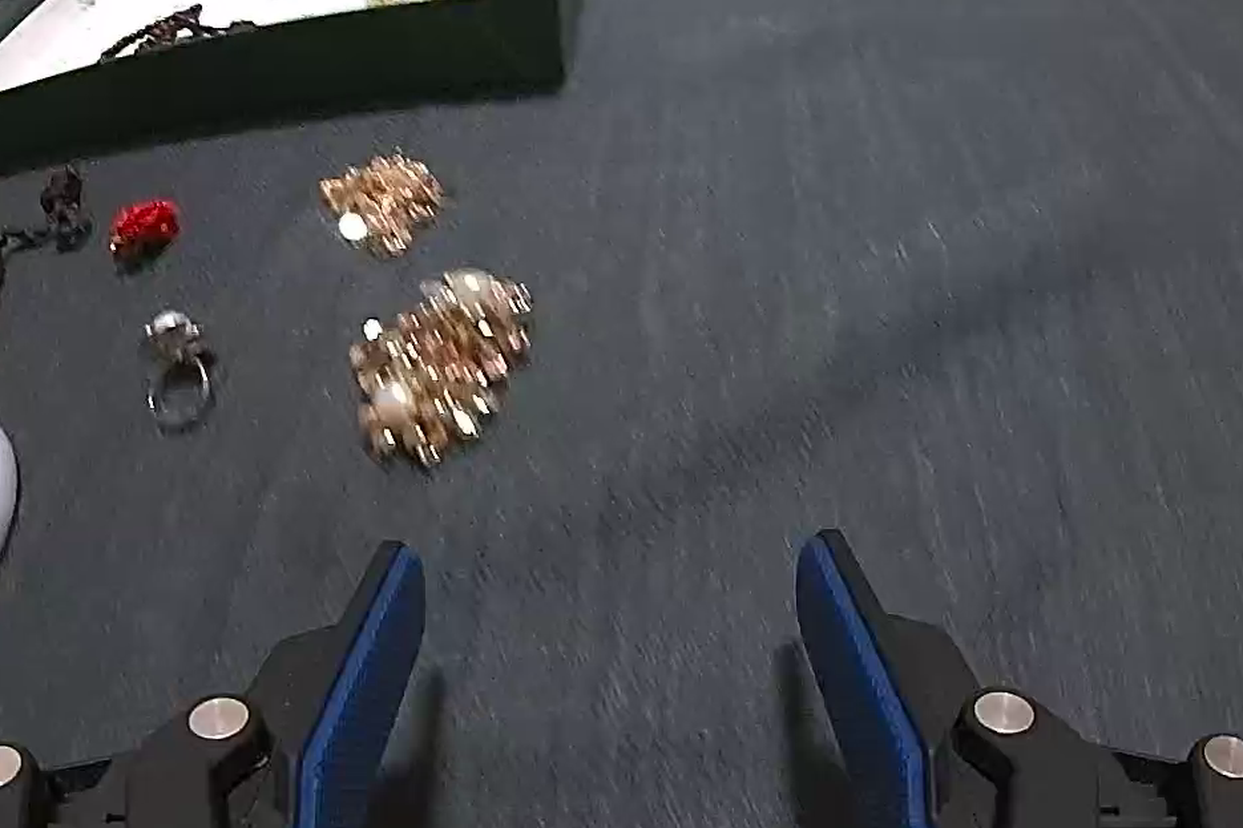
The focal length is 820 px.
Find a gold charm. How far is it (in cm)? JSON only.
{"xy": [383, 197], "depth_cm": 22.2}
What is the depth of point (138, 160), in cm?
26.8
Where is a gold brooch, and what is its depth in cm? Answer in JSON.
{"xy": [427, 371], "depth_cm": 17.2}
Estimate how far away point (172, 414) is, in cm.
18.5
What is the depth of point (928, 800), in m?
0.07
